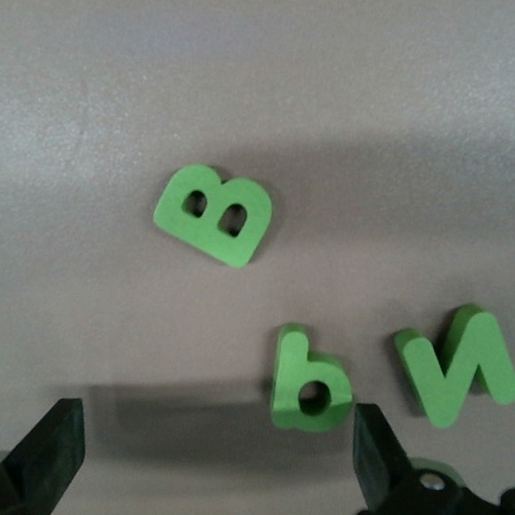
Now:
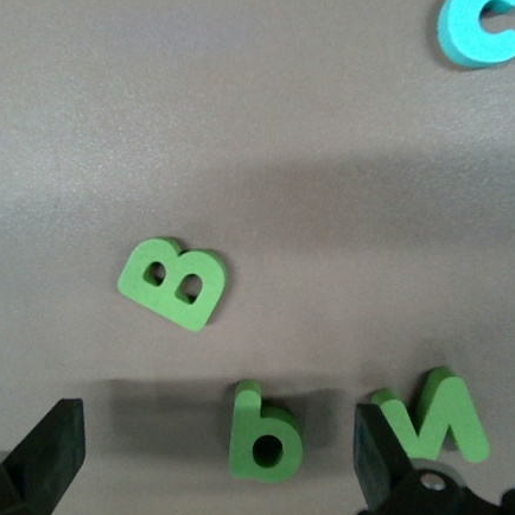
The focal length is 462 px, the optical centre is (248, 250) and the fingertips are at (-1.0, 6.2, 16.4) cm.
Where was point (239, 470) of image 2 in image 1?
[282, 419]
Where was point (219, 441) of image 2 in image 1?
[260, 393]
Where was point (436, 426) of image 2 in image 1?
[464, 366]
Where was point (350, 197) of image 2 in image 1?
[407, 123]
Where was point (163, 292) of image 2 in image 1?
[203, 224]
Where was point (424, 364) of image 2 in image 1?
[456, 300]
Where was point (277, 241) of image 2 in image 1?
[325, 171]
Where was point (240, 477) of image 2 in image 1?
[283, 427]
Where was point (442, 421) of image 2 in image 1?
[470, 360]
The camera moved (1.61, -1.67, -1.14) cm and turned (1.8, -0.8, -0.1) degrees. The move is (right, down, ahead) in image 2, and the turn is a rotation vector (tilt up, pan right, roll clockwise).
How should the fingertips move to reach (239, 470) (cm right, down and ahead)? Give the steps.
In image 1: (282, 419)
Lens distortion: small
With the camera's turn undone = (282, 419) rotated by (-1.8, 0.8, 0.1) degrees = (289, 436)
Parallax in x = 289 - 239 = 50 px
Pixels from centre = 289 - 248 = 41 px
Depth = (focal length × move right - pixels from centre × move ahead) / parallax = (462 × 1.61 - 41 × (-1.14)) / 50 = (743.82 - (-46.74)) / 50 = 790.56 / 50 = 15.8 cm
Right of the camera = (x - centre x) × depth / focal length = (239 - 248) × 15.8 / 462 = -0.3 cm
Down from the camera = (y - centre y) × depth / focal length = (470 - 250) × 15.8 / 462 = 7.5 cm
Offset = (right, down, depth) - fingertips = (-0.3, 7.5, 15.8) - (-1.0, 6.2, 16.4) = (0.7, 1.3, -0.6) cm
Is that point where the fingertips would close? maybe
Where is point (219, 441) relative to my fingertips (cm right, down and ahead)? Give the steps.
In image 1: (260, 393)
Lens distortion: small
With the camera's turn undone = (260, 393) rotated by (-1.8, 0.8, 0.1) degrees = (266, 409)
Parallax in x = 266 - 219 = 47 px
Pixels from centre = 266 - 248 = 18 px
Depth = (focal length × move right - pixels from centre × move ahead) / parallax = (462 × 1.61 - 18 × (-1.14)) / 47 = (743.82 - (-20.52)) / 47 = 764.34 / 47 = 16.3 cm
Right of the camera = (x - centre x) × depth / focal length = (219 - 248) × 16.3 / 462 = -1.0 cm
Down from the camera = (y - centre y) × depth / focal length = (441 - 250) × 16.3 / 462 = 6.7 cm
Offset = (right, down, depth) - fingertips = (-1.0, 6.7, 16.3) - (-1.0, 6.2, 16.4) = (0.0, 0.5, -0.1) cm
Is that point where the fingertips would close? yes
